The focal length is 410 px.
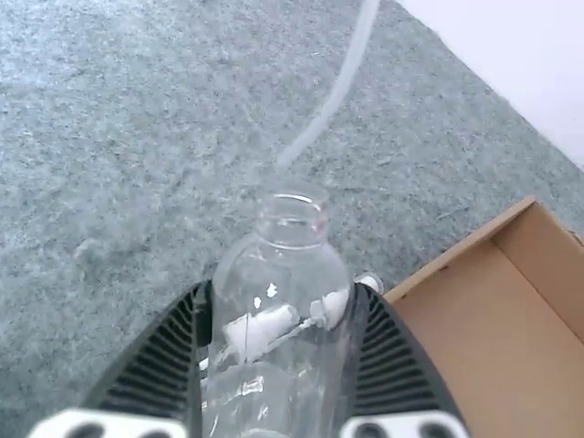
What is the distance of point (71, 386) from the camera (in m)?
0.219

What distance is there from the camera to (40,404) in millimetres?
212

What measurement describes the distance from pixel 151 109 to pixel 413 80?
0.258 meters

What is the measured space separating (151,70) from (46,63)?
7.4cm

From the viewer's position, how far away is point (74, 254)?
25.0 cm

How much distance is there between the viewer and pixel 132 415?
7.7 centimetres

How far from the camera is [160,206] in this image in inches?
10.90

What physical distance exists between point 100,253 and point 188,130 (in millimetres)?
112

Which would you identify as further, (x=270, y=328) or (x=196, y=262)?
(x=196, y=262)

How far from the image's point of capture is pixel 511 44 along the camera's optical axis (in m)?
0.441

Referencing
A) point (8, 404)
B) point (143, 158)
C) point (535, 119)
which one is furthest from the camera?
point (535, 119)

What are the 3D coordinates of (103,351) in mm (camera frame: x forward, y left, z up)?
(230, 110, -73)

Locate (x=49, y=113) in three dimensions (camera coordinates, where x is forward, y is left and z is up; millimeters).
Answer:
(287, 174, 74)

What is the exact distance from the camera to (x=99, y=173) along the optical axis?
27.4cm

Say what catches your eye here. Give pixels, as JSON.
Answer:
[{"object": "clear uncapped bottle", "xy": [291, 228]}]

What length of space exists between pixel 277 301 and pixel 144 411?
49mm

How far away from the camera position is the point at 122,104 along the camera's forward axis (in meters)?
0.304
